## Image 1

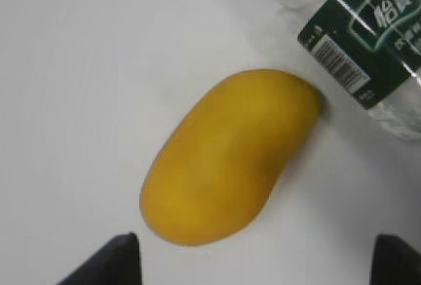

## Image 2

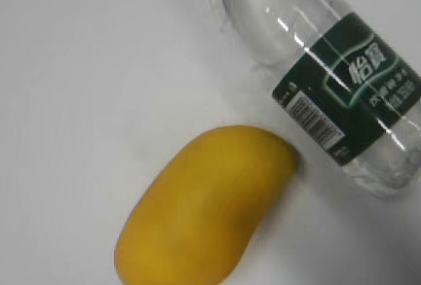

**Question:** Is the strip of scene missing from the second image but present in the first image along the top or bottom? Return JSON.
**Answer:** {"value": "bottom"}

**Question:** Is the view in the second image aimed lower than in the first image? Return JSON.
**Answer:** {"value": "no"}

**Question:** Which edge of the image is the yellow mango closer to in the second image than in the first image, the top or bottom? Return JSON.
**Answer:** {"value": "bottom"}

